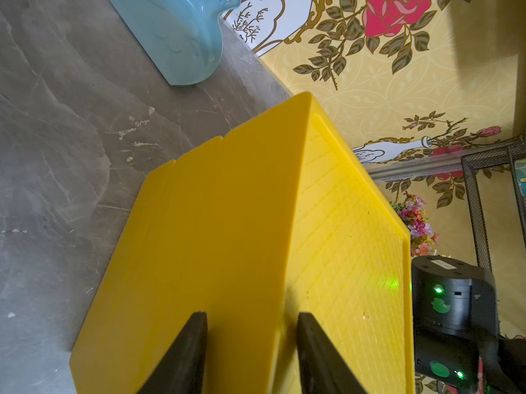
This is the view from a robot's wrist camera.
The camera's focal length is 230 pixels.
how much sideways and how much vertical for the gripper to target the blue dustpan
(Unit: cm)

10.0 centimeters left; 14.3 centimeters up

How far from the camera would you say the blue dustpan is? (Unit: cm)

31.4 centimeters

